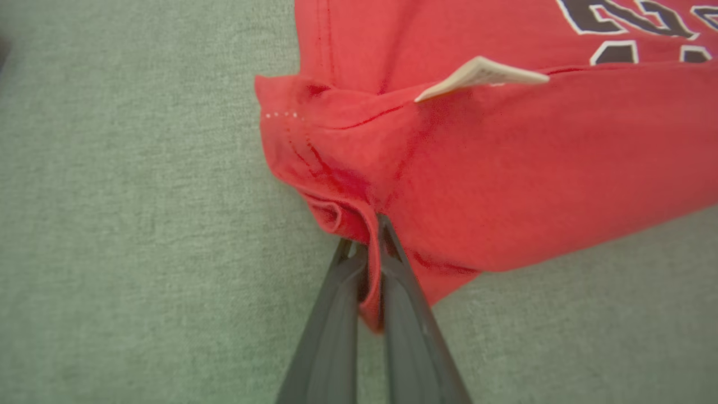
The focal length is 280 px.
Measure the surface at x=431, y=160 to the garment at x=504, y=168, straight line. In millimetres, please. Roughly is fine. Leave out the unit.
29

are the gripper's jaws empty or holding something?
they're pinching a bit of the red fabric.

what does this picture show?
a gripper pinching the edge of a red garment with black and white lettering and a pale tag, lying on a greenish cloth-like surface.

Please report the distance between the lens and the garment at x=504, y=168. In millimetres, please. Roughly is fine. Leave out the unit.
108

